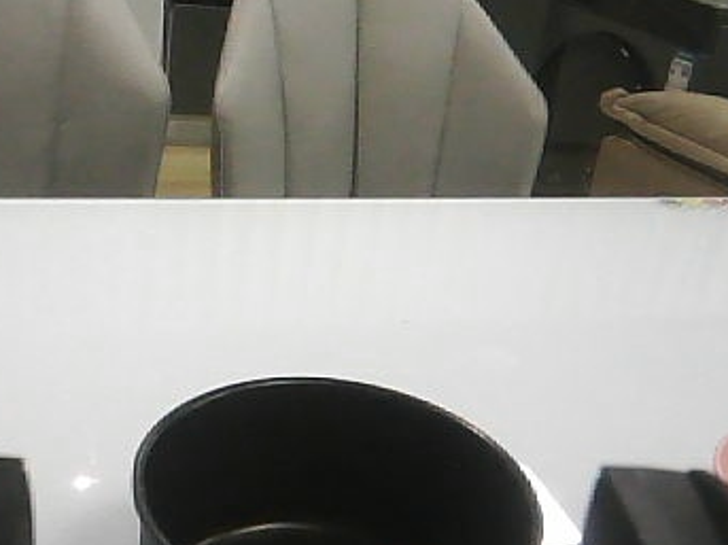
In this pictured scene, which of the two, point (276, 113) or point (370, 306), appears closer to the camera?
point (370, 306)

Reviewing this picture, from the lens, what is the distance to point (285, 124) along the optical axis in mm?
1399

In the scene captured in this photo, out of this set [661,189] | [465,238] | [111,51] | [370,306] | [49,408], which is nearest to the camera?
[49,408]

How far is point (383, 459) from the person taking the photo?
513mm

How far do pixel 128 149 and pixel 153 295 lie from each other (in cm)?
58.1

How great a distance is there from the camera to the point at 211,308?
762 mm

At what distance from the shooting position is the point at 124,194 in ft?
4.32

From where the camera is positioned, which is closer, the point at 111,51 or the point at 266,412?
the point at 266,412

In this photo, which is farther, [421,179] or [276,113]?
[421,179]

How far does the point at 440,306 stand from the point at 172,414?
387mm

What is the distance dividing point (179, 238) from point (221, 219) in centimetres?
6.4

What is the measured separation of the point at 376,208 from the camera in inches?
39.63

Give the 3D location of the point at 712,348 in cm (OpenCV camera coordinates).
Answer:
(26.8, 5.9, 82.2)

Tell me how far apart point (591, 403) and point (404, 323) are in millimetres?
152

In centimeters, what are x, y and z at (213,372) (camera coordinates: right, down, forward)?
(-9.9, 6.5, 67.7)

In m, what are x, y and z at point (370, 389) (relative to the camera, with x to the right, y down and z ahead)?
(0.003, 0.057, 0.506)

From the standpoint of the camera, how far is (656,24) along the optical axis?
85.82 inches

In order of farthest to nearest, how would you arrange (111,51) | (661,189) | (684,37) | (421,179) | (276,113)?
(684,37) → (661,189) → (421,179) → (276,113) → (111,51)

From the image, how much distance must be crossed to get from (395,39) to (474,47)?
10.9cm

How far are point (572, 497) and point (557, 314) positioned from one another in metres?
0.25

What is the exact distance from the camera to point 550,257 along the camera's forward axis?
3.129ft

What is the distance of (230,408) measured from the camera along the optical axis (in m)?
0.50

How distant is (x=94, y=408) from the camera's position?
0.62 m
